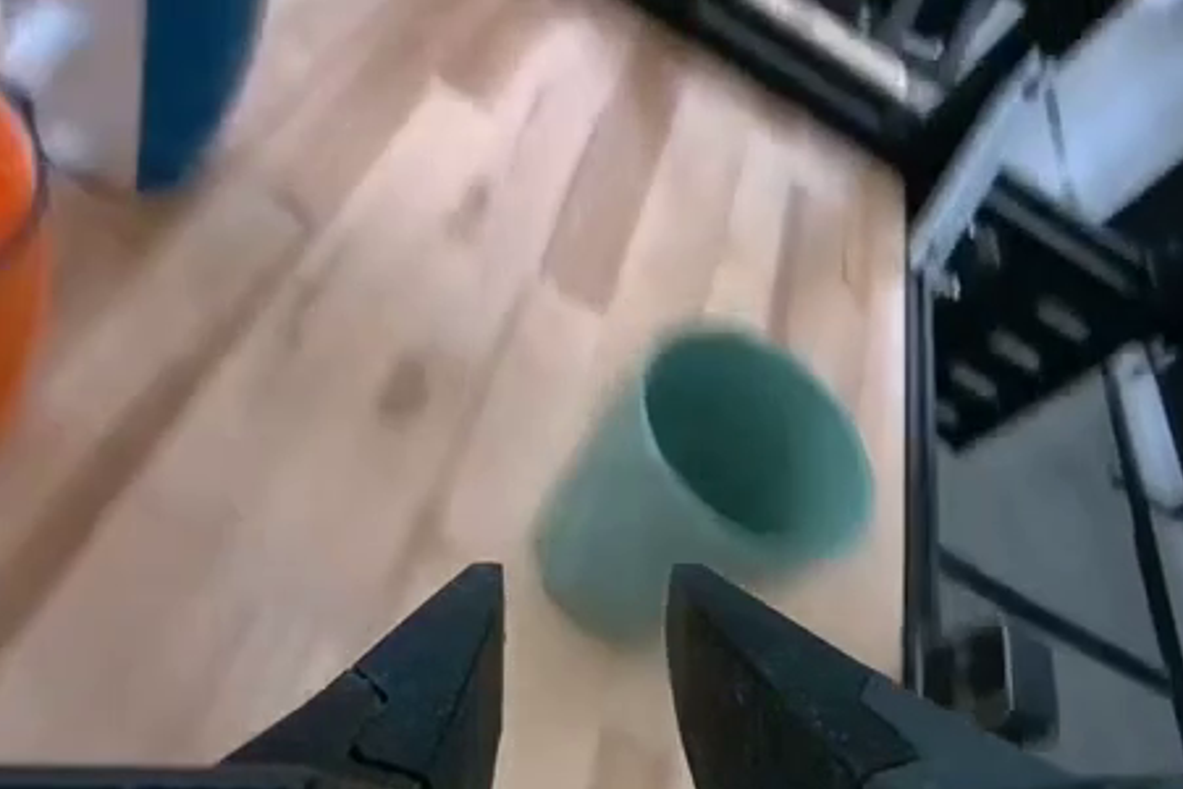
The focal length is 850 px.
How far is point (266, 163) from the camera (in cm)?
37.8
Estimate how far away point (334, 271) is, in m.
0.362
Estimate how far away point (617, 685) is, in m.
0.315
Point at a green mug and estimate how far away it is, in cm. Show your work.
Location: (714, 478)
Endpoints: (535, 538), (842, 408)
Span in the image = √((842 − 535)² + (538 − 408)²) = 333 px
True span ≈ 12.1 cm
Distance from the camera = focal length × true span / span in the image = 850 × 12.1 / 333 = 30.9 cm
